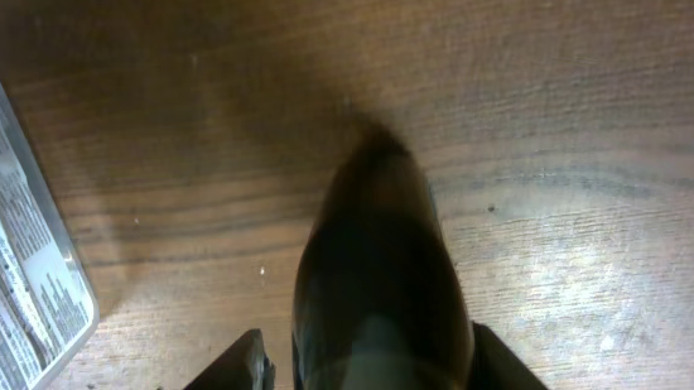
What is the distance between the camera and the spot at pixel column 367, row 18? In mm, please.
118

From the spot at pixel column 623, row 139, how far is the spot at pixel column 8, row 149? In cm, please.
18.8

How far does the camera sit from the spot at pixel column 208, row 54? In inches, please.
4.9

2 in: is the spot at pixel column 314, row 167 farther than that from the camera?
yep

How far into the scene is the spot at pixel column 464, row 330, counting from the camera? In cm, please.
7.9

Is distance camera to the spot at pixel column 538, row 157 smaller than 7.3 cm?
nope

